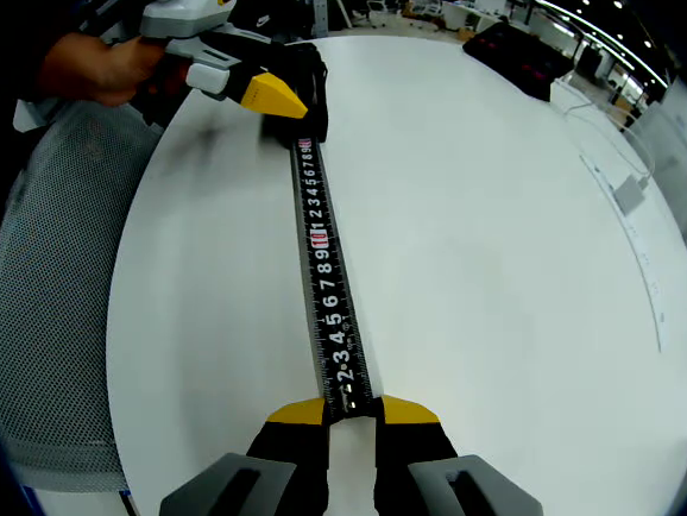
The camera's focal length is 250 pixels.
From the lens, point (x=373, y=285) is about 14.5 cm away.
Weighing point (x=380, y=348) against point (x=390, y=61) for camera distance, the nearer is point (x=380, y=348).
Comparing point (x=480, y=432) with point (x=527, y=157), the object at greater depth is point (x=527, y=157).
